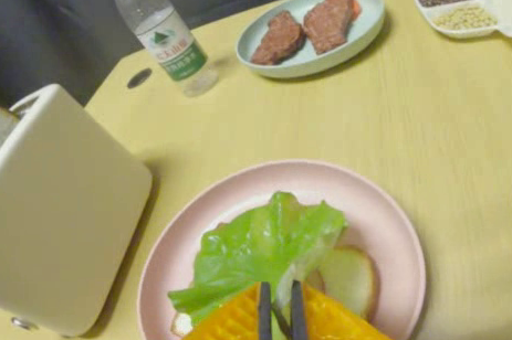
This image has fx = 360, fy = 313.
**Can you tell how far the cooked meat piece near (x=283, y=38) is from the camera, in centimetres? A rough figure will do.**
48 cm

